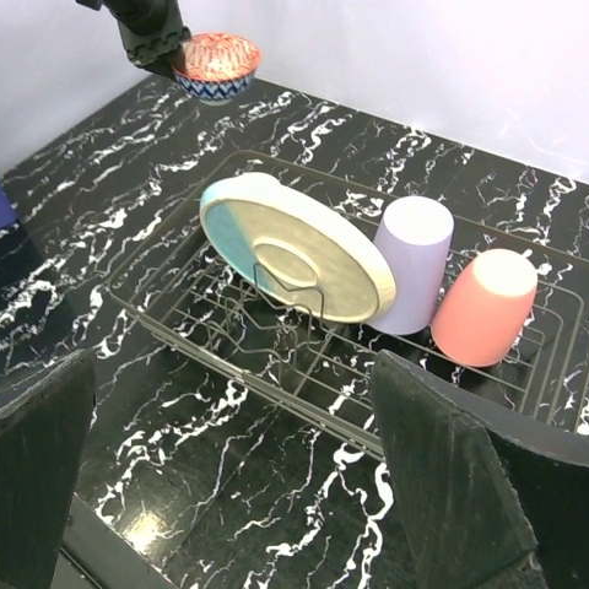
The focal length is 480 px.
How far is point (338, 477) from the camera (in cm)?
44.7
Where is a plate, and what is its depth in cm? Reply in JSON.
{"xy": [285, 242], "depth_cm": 43.2}
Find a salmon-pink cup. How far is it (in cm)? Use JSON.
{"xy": [481, 315], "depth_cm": 42.4}
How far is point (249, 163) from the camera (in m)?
0.73
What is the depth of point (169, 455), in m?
0.47
